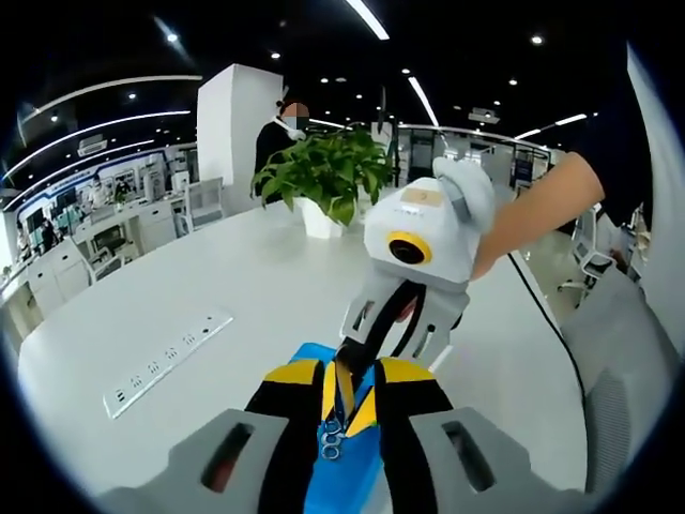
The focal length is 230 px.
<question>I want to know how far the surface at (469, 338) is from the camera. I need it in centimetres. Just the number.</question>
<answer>29.2</answer>
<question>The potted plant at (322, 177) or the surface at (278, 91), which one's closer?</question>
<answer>potted plant at (322, 177)</answer>
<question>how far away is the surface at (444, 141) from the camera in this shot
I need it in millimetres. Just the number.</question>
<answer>5017</answer>
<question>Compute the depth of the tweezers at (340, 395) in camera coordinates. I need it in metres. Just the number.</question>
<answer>0.131</answer>
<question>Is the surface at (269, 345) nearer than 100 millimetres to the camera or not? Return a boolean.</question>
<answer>False</answer>
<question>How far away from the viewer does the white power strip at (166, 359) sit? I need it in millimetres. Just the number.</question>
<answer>234</answer>
